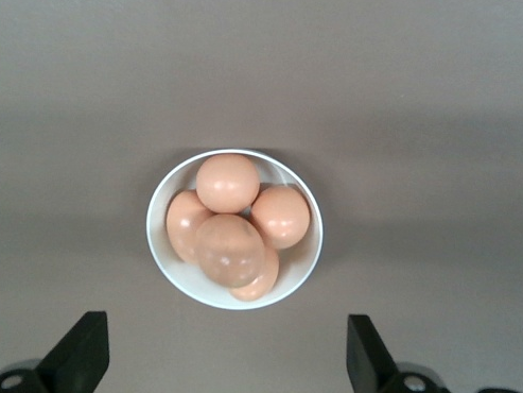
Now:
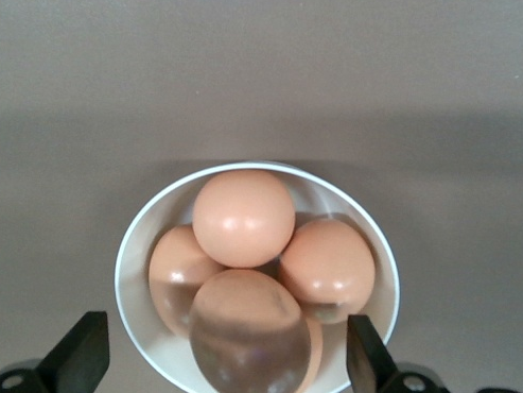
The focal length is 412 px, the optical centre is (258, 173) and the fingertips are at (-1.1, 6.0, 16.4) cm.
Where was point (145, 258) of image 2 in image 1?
[165, 210]
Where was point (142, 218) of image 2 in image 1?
[163, 185]
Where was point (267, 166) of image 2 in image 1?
[244, 151]
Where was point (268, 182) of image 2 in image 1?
[244, 162]
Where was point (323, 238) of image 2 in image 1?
[277, 196]
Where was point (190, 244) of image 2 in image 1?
[194, 201]
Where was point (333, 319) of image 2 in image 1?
[282, 246]
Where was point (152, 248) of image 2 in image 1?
[169, 203]
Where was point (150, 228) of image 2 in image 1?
[168, 191]
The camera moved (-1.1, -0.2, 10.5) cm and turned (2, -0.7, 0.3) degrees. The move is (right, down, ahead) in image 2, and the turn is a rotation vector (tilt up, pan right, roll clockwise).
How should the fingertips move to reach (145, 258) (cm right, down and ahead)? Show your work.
Same point in image 1: (165, 210)
Lens distortion: small
With the camera's turn undone = (165, 210) rotated by (-2, 0.7, -0.3) degrees = (170, 225)
Disparity in y = 225 - 258 = -33 px
Pixels from centre = 225 - 173 = 52 px
Depth = (focal length * move down - pixels from centre * move ahead) / disparity = (412 * (-0.2) - 52 * 10.5) / (-33) = (-82.4 - 546) / (-33) = -628.4 / (-33) = 19.0 cm
Right of the camera = (x - centre x) * depth / focal length = (145 - 258) * 19.0 / 412 = -5.2 cm
Down from the camera = (y - centre y) * depth / focal length = (258 - 173) * 19.0 / 412 = 3.9 cm
From the fingertips = (right, down, depth) - fingertips = (-5.2, 3.9, 19.0) - (-1.1, 6.0, 16.4) = (-4.1, -2.1, 2.6) cm
If I closed now, would that point be between the fingertips? no
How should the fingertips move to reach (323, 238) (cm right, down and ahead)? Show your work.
Same point in image 1: (277, 196)
Lens distortion: small
With the camera's turn undone = (277, 196) rotated by (-2, 0.7, -0.3) degrees = (282, 210)
Disparity in x = 282 - 323 = -41 px
Pixels from centre = 282 - 258 = 24 px
Depth = (focal length * move right - pixels from centre * move ahead) / disparity = (412 * (-1.1) - 24 * 10.5) / (-41) = (-453.2 - 252) / (-41) = -705.2 / (-41) = 17.2 cm
Right of the camera = (x - centre x) * depth / focal length = (323 - 258) * 17.2 / 412 = 2.7 cm
Down from the camera = (y - centre y) * depth / focal length = (238 - 173) * 17.2 / 412 = 2.7 cm
From the fingertips = (right, down, depth) - fingertips = (2.7, 2.7, 17.2) - (-1.1, 6.0, 16.4) = (3.8, -3.3, 0.8) cm
If I closed now, would that point be between the fingertips? no
